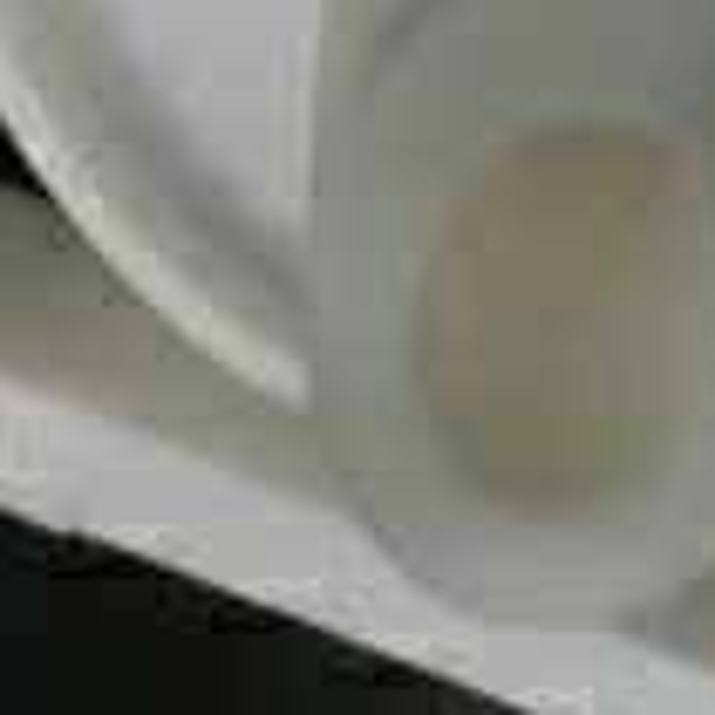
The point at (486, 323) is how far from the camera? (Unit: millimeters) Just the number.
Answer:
100
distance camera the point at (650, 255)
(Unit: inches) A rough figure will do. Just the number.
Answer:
4
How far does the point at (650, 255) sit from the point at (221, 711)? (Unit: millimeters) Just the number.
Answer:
208
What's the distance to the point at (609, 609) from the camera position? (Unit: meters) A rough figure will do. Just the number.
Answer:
0.10
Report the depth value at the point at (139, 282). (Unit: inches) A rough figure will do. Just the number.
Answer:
8
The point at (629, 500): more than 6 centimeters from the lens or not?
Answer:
yes
